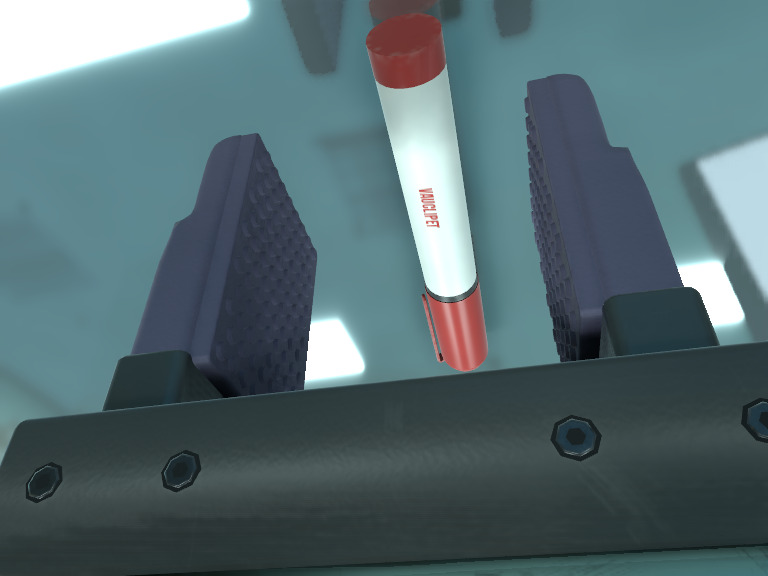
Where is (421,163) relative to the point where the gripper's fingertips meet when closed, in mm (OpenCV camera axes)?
(5, -8, 25)

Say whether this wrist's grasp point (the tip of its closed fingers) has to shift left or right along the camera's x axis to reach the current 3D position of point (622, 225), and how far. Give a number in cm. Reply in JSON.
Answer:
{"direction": "right", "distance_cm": 2.8}

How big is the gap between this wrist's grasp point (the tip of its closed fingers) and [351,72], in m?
0.041

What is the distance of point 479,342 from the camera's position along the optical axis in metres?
0.220

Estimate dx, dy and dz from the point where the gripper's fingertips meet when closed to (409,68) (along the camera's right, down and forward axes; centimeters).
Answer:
(0.1, -2.5, 0.4)

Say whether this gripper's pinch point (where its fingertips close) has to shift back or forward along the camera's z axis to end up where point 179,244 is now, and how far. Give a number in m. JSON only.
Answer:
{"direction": "back", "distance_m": 0.026}

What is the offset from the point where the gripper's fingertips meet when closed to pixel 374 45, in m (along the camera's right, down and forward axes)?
(-0.007, -0.031, 0.006)

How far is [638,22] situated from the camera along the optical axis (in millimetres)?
142

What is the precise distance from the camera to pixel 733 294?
22.2 cm

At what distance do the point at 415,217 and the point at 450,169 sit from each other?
19 mm

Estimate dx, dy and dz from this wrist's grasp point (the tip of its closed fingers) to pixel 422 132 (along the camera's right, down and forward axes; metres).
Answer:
(0.004, -0.014, 0.017)

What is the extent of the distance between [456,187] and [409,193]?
0.042 feet

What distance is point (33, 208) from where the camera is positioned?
0.192 meters

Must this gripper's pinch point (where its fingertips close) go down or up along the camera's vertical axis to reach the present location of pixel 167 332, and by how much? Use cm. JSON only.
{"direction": "down", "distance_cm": 2.9}

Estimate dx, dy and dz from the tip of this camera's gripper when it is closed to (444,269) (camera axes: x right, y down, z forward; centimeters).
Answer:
(1.4, 1.7, 5.7)

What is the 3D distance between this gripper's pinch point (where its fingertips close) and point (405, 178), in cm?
3.3

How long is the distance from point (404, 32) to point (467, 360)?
0.125 m

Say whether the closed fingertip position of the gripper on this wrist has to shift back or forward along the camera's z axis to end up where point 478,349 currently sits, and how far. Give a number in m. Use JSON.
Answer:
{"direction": "forward", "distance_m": 0.094}

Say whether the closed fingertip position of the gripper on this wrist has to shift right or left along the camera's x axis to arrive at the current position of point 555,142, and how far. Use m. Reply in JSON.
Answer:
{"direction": "right", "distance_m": 0.023}

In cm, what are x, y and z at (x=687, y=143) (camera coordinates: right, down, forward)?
(8.4, -4.0, 16.9)
